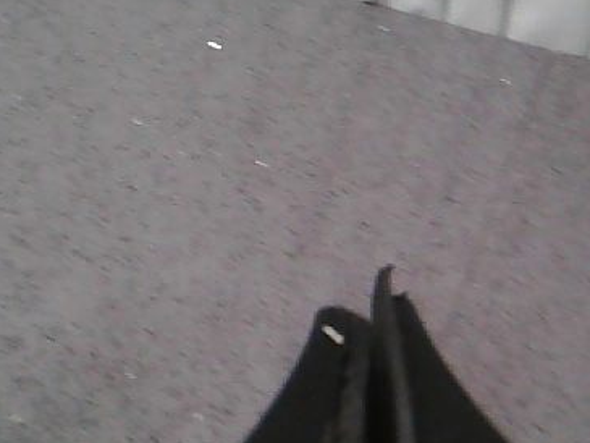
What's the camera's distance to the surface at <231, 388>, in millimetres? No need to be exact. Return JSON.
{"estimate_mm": 431}

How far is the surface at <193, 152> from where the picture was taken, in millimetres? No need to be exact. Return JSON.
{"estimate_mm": 537}

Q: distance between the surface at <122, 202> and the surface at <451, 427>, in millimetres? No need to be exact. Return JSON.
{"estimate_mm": 448}

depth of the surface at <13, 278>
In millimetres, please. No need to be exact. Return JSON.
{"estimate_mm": 475}

